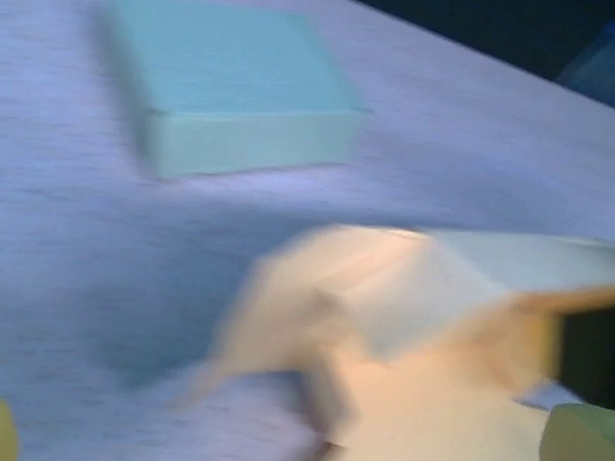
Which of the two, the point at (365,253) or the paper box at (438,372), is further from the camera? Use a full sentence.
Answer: Between the point at (365,253) and the paper box at (438,372), the object deeper in the scene is the paper box at (438,372).
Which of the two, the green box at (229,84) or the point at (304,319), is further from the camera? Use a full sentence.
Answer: Between the green box at (229,84) and the point at (304,319), the object deeper in the scene is the green box at (229,84).
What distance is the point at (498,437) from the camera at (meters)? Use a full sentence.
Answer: The camera is separated from the point at (498,437) by 0.320 meters.
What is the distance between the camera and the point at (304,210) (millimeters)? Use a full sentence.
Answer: The camera is separated from the point at (304,210) by 355 millimeters.
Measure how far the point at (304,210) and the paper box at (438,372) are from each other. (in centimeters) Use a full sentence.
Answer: Measured point to point, the point at (304,210) and the paper box at (438,372) are 12.8 centimeters apart.
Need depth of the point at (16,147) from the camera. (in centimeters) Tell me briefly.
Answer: The point at (16,147) is at a depth of 28.0 centimeters.
